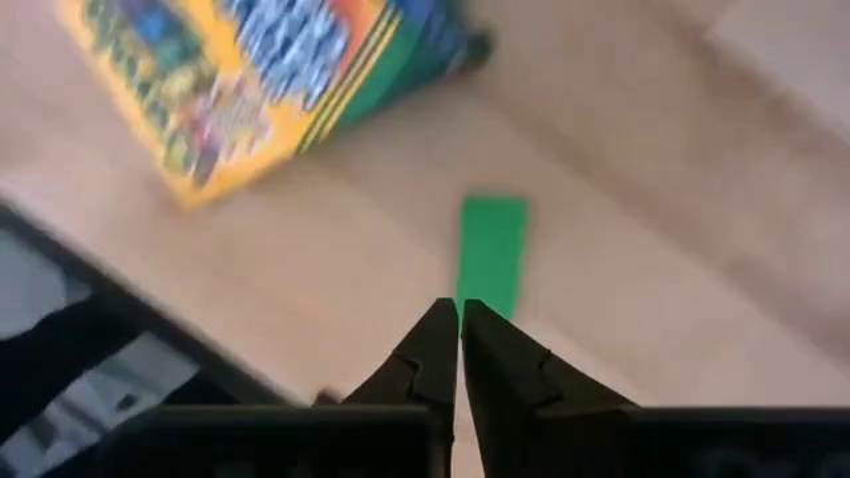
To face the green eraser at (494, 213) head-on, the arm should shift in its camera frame up.
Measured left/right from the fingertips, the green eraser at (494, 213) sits 13 mm to the right.
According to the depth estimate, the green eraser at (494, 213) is 138 mm from the camera.
